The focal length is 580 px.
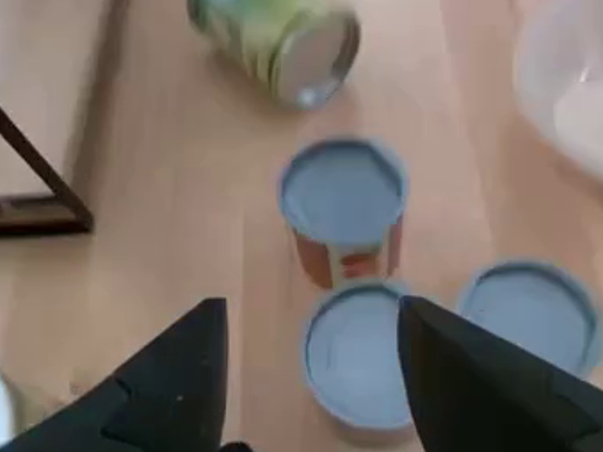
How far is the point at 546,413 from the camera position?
0.065m

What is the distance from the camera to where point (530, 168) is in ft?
1.135

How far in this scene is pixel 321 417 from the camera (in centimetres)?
28.6

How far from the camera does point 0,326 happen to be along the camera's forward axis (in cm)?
32.6

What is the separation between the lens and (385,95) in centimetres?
38.4

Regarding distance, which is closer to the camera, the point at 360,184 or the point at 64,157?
the point at 360,184

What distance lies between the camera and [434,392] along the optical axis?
0.091 metres

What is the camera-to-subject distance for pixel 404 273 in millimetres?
320

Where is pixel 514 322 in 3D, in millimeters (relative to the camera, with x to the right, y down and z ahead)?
(99, 45, 273)

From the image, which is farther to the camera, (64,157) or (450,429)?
(64,157)

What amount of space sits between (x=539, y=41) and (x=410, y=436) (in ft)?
0.797

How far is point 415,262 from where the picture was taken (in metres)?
0.323

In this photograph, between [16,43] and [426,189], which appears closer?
[426,189]

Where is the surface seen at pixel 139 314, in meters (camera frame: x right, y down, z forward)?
(-0.092, 0.050, 0.322)

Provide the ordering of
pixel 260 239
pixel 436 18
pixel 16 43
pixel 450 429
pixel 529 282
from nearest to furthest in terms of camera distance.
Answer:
pixel 450 429 < pixel 529 282 < pixel 260 239 < pixel 16 43 < pixel 436 18

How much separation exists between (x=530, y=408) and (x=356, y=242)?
0.206m

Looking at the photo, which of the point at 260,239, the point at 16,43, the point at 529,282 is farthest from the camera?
the point at 16,43

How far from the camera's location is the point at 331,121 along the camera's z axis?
14.87 inches

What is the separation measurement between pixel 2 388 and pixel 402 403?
6.11 inches

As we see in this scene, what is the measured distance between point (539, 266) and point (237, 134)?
20.1 centimetres

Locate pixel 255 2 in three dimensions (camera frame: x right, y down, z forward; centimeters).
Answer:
(-2.8, -13.4, 34.5)

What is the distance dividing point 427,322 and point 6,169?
30.4 centimetres

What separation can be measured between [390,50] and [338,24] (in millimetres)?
68
